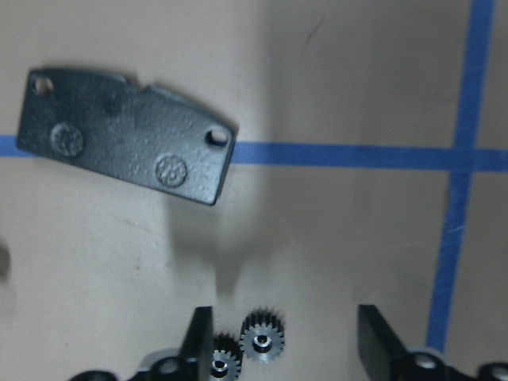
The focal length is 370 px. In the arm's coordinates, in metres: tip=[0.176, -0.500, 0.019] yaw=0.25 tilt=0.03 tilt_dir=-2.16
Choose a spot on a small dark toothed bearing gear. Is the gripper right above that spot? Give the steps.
Small dark toothed bearing gear: at (262, 336)
Spot straight below the gripper: (282, 303)
Offset right in the picture ≈ -0.010 m
Offset up in the picture ≈ -0.015 m
Picture right, in the arm's axes = (cos(yaw), sin(yaw)) = (cos(0.25), sin(0.25)) = (0.969, 0.247)
Picture up, in the arm's axes = (-sin(yaw), cos(yaw)) = (-0.247, 0.969)
Move = offset right * picture right + offset up * picture up = -0.010 * (0.969, 0.247) + (-0.015) * (-0.247, 0.969) = (-0.006, -0.017) m
New position = tip + move = (0.176, -0.500) + (-0.006, -0.017) = (0.170, -0.517) m
Distance to move = sqrt((-0.006)^2 + (-0.017)^2) = 0.018 m
Lined up (within 0.02 m)? 0.018 < 0.02, so yes
